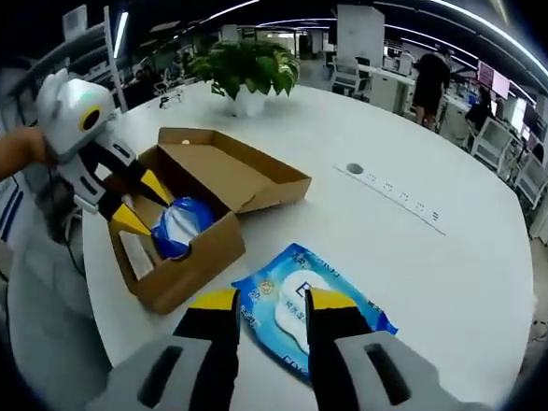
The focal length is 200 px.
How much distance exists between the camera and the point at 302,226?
0.313 metres

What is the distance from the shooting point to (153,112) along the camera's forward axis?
2.938ft

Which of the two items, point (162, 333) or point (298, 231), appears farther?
point (298, 231)

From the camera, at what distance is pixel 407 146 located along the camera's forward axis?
19.67 inches

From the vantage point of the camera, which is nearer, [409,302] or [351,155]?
[409,302]

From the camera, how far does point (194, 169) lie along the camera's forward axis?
0.297 m

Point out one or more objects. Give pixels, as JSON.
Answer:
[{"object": "table", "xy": [439, 282]}]

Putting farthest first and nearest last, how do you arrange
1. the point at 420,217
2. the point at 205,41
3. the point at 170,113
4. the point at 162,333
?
1. the point at 205,41
2. the point at 170,113
3. the point at 420,217
4. the point at 162,333

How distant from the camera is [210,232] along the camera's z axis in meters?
0.205

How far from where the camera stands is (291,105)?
735mm

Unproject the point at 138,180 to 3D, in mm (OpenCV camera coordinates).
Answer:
(-156, -28, 187)

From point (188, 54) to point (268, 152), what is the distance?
652.6 cm

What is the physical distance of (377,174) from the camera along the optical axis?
1.315 ft

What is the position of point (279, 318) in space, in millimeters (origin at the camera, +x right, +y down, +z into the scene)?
(6, 118, 182)

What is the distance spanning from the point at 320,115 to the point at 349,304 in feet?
2.262

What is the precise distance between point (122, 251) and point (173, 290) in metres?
0.095

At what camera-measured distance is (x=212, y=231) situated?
0.676 ft

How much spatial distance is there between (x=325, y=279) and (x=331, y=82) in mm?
3480
